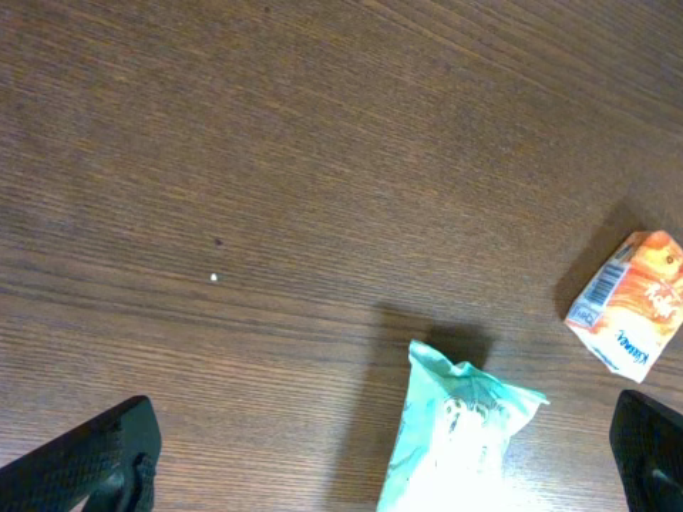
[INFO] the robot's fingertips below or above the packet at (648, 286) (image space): below
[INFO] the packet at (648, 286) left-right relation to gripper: right
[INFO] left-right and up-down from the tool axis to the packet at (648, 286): right 5.8 inches and down 2.3 inches
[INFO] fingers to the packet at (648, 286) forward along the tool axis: 6.1 inches
